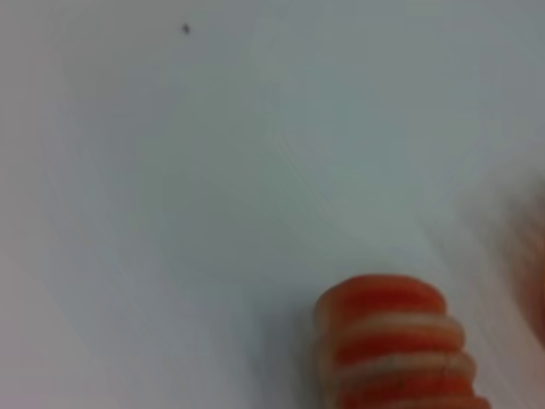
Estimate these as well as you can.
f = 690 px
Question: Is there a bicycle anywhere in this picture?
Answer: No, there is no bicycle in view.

Question: distance from camera to the spot @ (403, 374)? Reply in plain English.
Answer: It's 245 millimetres away.

Question: From this vantage point, how far off is pixel (195, 337)? Reply in plain English.
Answer: I'd estimate 273 millimetres.

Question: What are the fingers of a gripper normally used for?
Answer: Grasping and holding things

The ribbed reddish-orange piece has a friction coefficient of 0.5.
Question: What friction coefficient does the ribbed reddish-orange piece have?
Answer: Its friction coefficient is 0.5.

Question: Find the real distance, not the image one, between pixel (138, 264) and the spot @ (403, 374). Reply in plain English.
Answer: It comes to 112 millimetres.

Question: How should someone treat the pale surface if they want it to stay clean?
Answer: Wipe it gently with a soft cloth and avoid scratching it.

